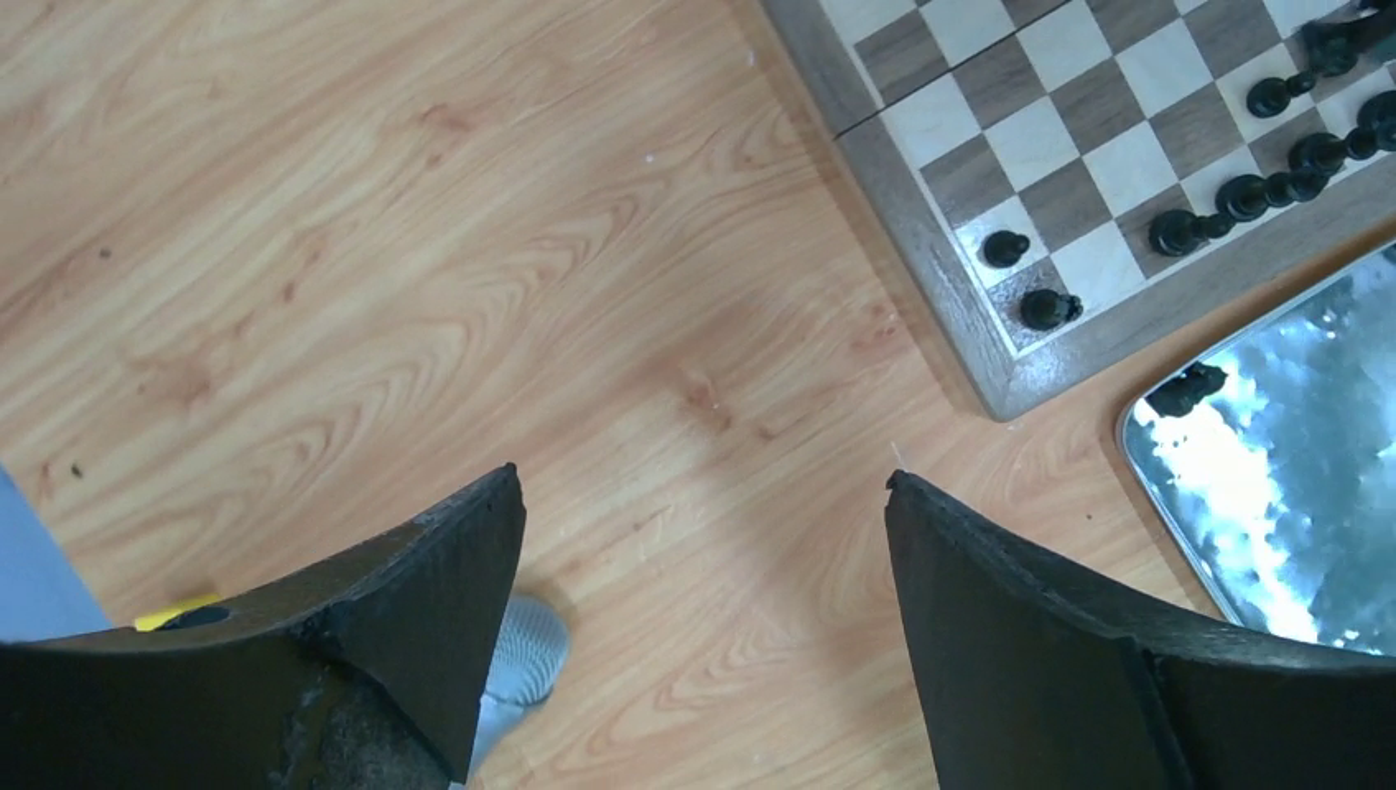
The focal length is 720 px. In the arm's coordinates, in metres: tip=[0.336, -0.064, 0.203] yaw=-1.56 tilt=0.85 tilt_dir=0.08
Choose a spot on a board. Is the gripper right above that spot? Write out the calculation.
Board: pixel (1059, 124)
Going straight down, the gripper lands at: (736, 420)
Error right in the image ≈ 0.135 m
Error up in the image ≈ 0.130 m
Image right, in the arm's axes = (cos(yaw), sin(yaw)) = (cos(-1.56), sin(-1.56)) = (0.011, -1.000)
Image up, in the arm's axes = (-sin(yaw), cos(yaw)) = (1.000, 0.011)
Move = error right × image right + error up × image up = 0.135 × (0.011, -1.000) + 0.130 × (1.000, 0.011) = (0.131, -0.134) m
New position = tip + move = (0.336, -0.064) + (0.131, -0.134) = (0.467, -0.198) m
Distance to move = √(0.131² + (-0.134)²) = 0.187 m
Lined up (within 0.02 m)? 0.187 ≥ 0.02, so no
